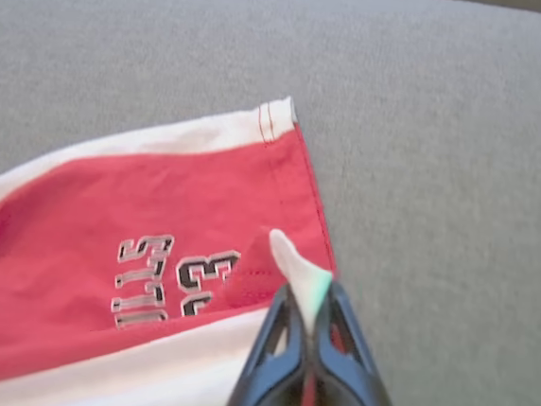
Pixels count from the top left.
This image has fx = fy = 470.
What's the z-distance of the surface at <389, 215> from the camera? A rough figure will do. ~222 millimeters
Camera-to-surface at <537, 250> range? A rough figure will do. ~199 millimeters
The surface at <383, 220>: less than 300 millimeters from camera? Yes or no? yes
